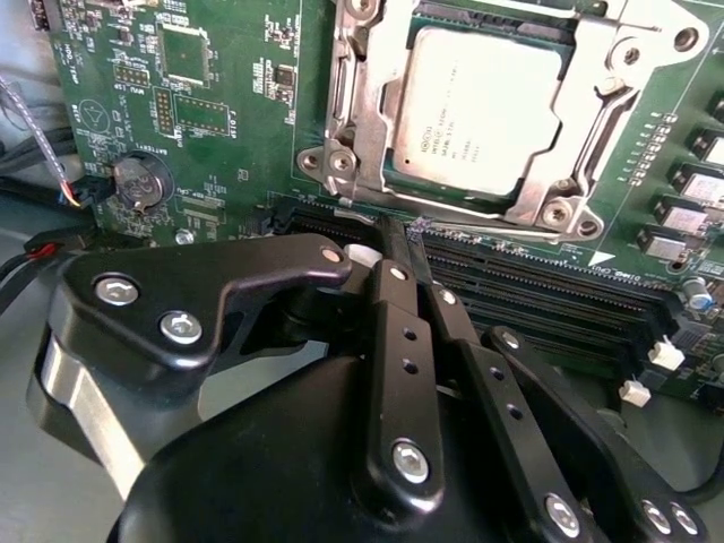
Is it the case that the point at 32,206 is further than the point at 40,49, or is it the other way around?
the point at 32,206

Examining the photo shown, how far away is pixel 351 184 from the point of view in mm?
153

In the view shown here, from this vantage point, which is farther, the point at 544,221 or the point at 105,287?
the point at 544,221

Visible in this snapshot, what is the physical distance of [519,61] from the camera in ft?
0.38

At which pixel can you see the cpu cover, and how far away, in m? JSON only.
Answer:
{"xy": [362, 102], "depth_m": 0.132}

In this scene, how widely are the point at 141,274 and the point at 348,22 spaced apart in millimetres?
89

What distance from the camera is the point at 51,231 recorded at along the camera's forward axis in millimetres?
193

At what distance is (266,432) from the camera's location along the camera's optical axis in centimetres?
6.6

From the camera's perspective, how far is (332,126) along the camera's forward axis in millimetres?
139

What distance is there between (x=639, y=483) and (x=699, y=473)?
0.10 m

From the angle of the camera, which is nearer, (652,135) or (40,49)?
(652,135)

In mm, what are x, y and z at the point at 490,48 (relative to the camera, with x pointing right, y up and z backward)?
(34, 58, -116)

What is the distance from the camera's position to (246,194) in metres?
0.17

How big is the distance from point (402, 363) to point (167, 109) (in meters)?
0.13

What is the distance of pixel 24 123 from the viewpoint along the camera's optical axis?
0.20 meters

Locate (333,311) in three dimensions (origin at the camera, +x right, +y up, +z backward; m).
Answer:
(-0.007, -0.010, -0.109)

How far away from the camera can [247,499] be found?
56 mm

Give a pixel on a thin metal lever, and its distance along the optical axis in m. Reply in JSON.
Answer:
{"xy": [598, 129], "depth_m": 0.123}
